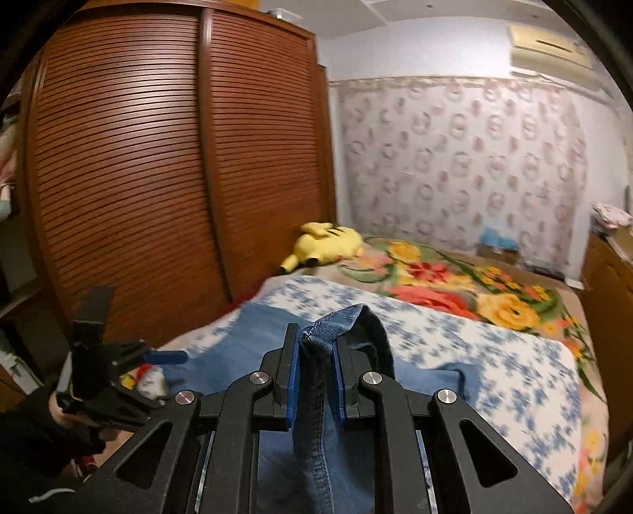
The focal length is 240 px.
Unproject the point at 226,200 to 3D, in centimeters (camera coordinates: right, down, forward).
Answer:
(-33.3, -27.2, 86.9)

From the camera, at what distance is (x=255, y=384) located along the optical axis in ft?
0.26

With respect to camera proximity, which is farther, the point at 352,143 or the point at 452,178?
the point at 352,143

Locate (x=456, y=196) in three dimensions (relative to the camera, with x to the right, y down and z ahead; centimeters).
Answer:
(113.5, -61.3, 169.8)

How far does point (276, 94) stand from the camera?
2.927ft

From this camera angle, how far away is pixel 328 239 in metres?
1.18

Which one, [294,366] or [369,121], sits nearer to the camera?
[294,366]

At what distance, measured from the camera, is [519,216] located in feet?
4.61

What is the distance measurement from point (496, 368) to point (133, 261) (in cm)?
96.5

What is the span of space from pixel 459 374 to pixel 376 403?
0.30 metres

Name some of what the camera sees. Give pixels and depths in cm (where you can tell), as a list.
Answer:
- bright floral blanket (454, 285): 103.6 cm
- pants (320, 336)
- slatted wooden wardrobe (158, 157): 61.7 cm

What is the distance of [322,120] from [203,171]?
2.535 ft

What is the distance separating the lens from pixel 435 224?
6.247ft

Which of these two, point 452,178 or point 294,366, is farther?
point 452,178

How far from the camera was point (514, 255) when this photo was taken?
1.39 meters

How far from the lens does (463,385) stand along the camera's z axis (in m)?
0.27

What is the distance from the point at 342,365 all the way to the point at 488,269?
1417mm

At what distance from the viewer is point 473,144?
1.44 m
